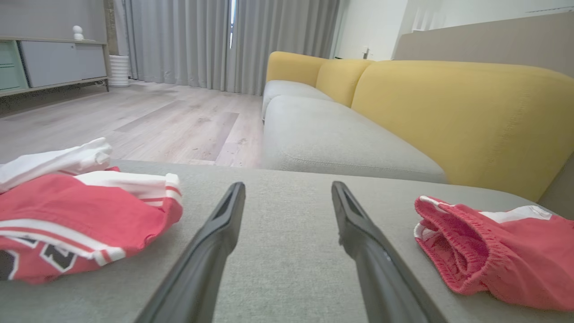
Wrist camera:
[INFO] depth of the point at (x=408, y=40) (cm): 154.9
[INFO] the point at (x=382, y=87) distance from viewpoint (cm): 121.8
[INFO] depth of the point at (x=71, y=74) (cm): 184.2
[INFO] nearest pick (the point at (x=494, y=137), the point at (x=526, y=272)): point at (x=526, y=272)
